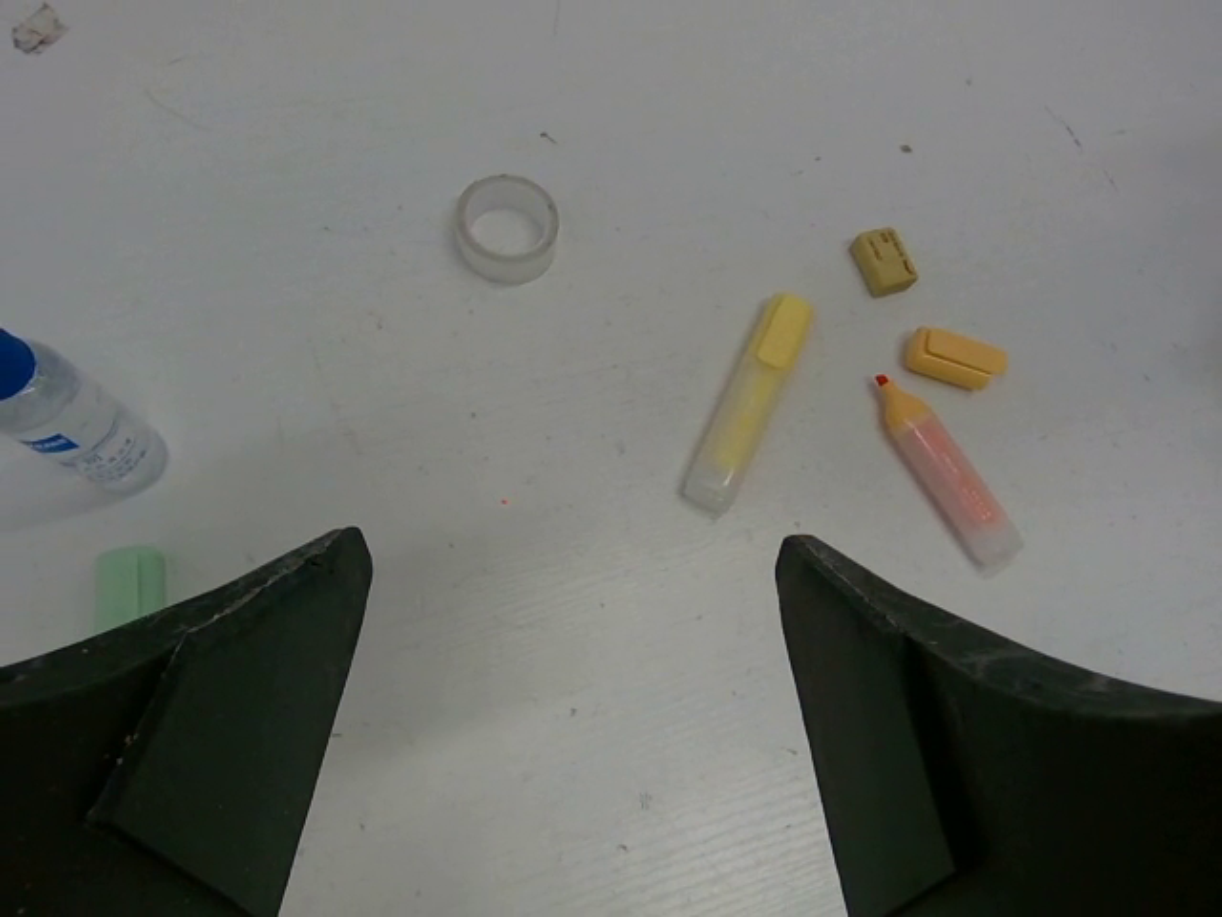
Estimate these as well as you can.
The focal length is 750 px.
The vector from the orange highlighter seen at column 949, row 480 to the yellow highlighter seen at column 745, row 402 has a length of 10 centimeters.
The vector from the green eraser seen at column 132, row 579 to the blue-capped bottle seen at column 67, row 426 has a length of 7 centimeters.
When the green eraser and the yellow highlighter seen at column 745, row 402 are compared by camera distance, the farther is the yellow highlighter.
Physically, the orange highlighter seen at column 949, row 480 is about 11 centimeters in length.
